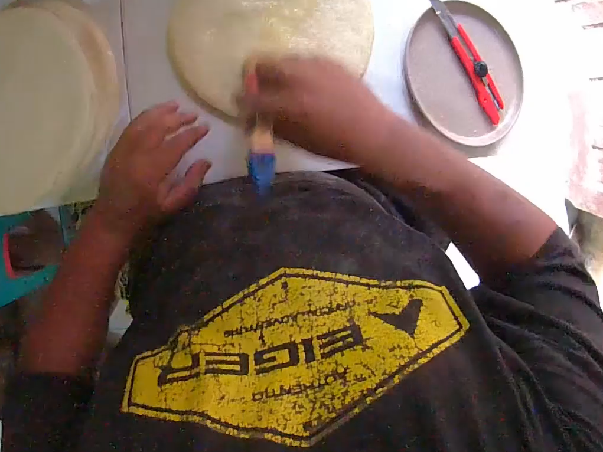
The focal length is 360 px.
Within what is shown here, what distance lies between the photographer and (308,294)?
0.256 m

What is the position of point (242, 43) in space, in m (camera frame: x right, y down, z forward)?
(-0.058, -0.194, 0.347)

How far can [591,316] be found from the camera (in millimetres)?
215

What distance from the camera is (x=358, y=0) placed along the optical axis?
361mm

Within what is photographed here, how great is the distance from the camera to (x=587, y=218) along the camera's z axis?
1.275 m

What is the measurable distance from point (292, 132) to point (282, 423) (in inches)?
8.95

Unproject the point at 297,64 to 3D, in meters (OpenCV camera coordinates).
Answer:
(-0.001, -0.137, 0.286)

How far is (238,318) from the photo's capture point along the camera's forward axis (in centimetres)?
24.6

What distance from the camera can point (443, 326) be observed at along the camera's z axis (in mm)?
227

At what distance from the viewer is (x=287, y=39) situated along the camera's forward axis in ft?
1.187

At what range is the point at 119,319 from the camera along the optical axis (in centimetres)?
30.2

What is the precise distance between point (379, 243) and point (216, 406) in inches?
6.94

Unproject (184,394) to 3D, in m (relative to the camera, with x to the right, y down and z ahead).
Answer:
(-0.069, 0.103, 0.195)

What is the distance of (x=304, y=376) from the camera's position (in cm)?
21.8

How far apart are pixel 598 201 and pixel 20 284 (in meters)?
1.655

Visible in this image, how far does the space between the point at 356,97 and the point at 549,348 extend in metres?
0.254
